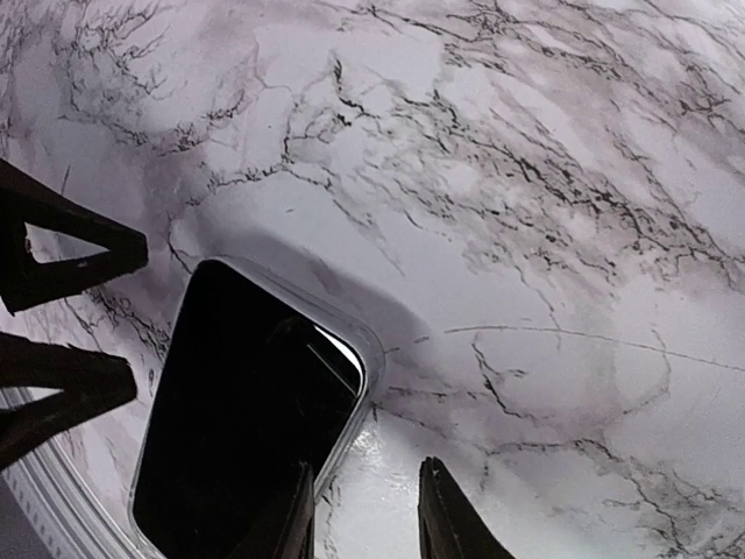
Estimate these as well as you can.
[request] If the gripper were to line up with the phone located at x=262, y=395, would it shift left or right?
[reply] left
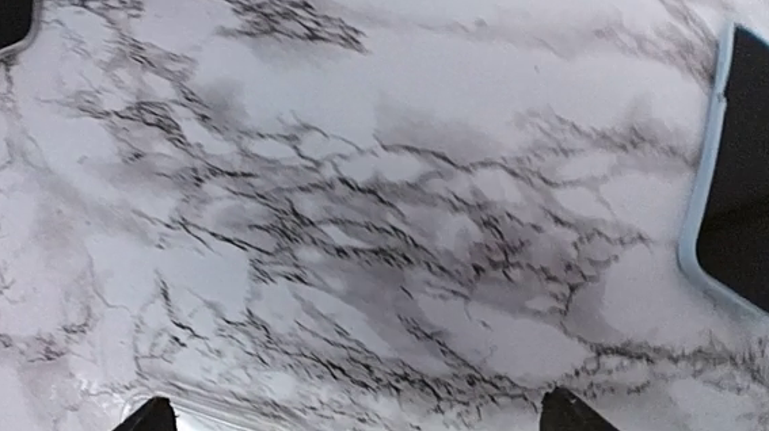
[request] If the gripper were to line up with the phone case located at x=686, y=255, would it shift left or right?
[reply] right
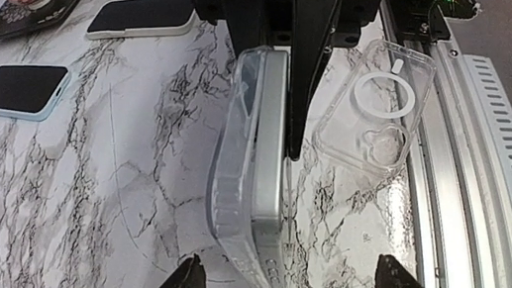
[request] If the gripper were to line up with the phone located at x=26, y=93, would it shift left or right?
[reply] left
